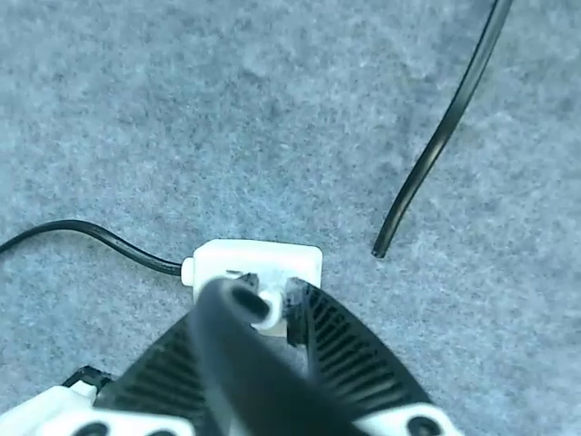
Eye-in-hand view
true distance point (470,185) to point (349,364): 3.3 inches
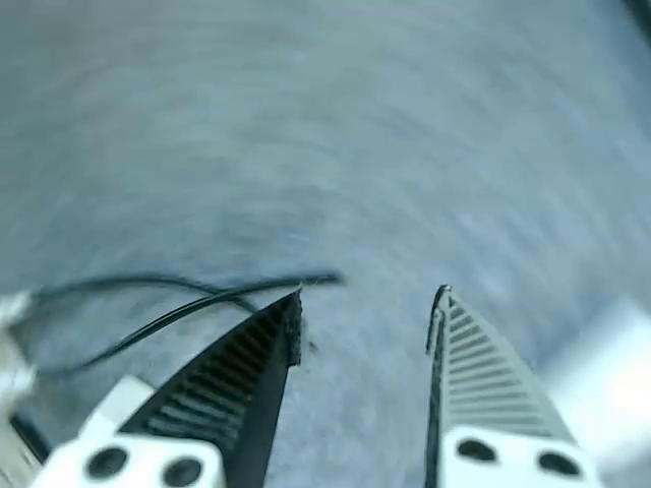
true distance point (65,430) to point (547,295): 9.2 inches
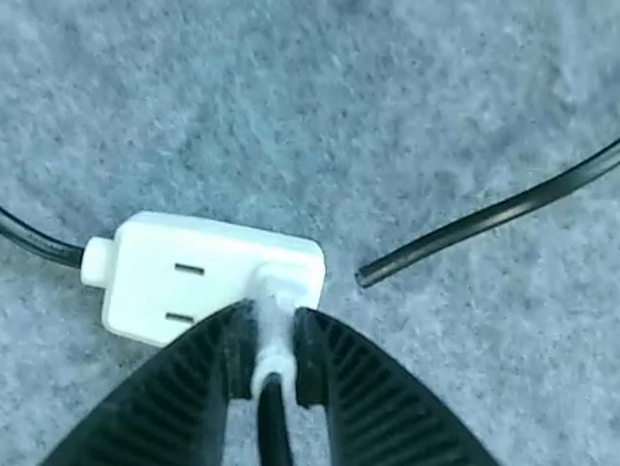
true distance point (559,432) to point (578,123): 3.2 inches
